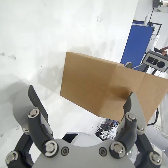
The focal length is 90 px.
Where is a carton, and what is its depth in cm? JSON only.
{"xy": [86, 81], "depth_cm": 13.4}
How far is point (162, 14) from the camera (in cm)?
457.9
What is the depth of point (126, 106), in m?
0.107
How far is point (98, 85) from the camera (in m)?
0.126
